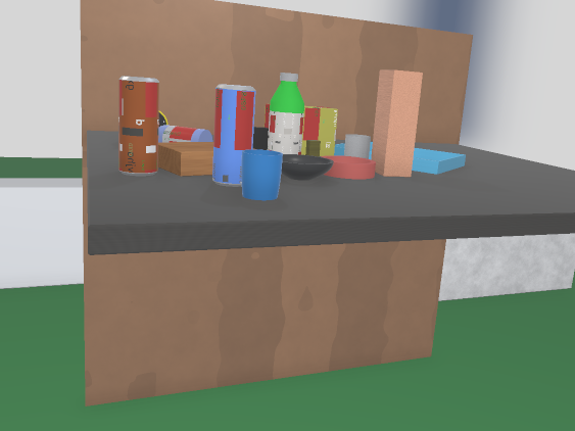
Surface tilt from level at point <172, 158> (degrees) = 90
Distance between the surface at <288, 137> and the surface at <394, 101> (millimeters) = 185
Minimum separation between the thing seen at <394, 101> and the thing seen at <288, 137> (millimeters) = 129
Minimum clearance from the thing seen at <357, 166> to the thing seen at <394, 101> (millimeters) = 14
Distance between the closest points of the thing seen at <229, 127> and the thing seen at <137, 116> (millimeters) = 85
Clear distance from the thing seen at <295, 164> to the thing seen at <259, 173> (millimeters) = 89
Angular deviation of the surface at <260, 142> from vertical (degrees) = 0
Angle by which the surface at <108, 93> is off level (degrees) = 90
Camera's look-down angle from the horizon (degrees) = 14
